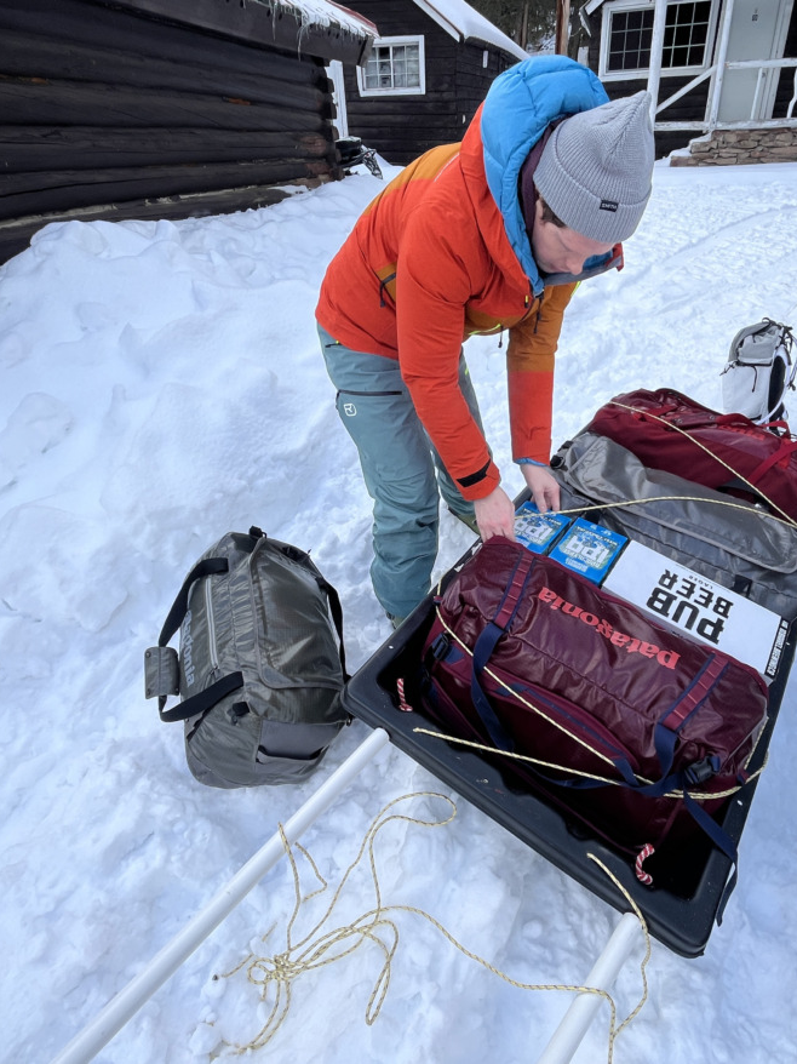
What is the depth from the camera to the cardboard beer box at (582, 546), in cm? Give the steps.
Edges: (563, 533), (614, 563)
Real size across the view ≈ 19.4 cm
Size in the image = √((614 - 563)² + (563 - 533)²) = 59 px
Focal length ≈ 590 px
Depth = focal length × real size / size in the image = 590 × 19.4 / 59 = 194.0 cm
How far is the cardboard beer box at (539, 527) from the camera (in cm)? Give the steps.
Edges: (517, 509), (566, 528)
Real size across the view ≈ 18.1 cm
Size in the image = √((566 - 517)² + (528 - 509)²) = 53 px
Depth = focal length × real size / size in the image = 590 × 18.1 / 53 = 201.5 cm
